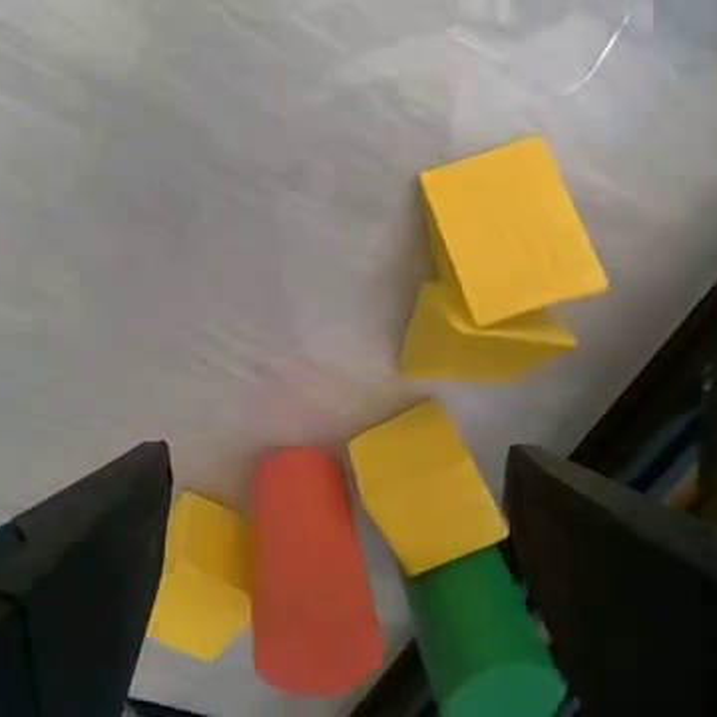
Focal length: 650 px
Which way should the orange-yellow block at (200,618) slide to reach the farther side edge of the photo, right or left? Right.
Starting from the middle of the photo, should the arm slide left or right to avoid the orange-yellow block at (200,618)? Right.
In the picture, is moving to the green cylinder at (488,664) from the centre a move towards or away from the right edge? Towards.
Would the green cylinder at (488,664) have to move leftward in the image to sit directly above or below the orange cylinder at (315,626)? Yes.
